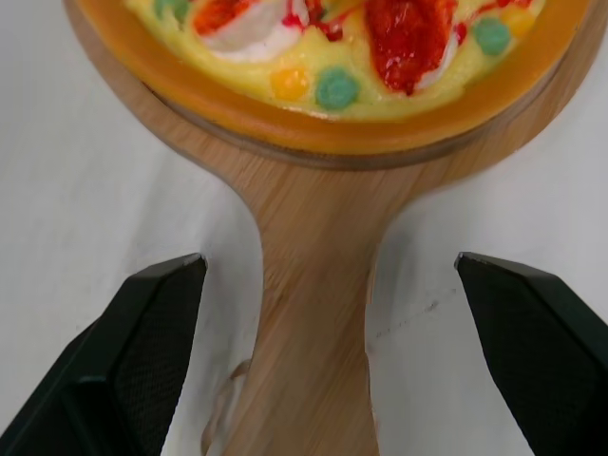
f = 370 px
estimated 3D distance, the spot at (368,39) to the spot at (560,118) ... 8 centimeters.
distance the spot at (386,322) to the spot at (438,81) ... 7 centimeters.
more remote of the spot at (358,82) and the spot at (560,118) ... The spot at (560,118).
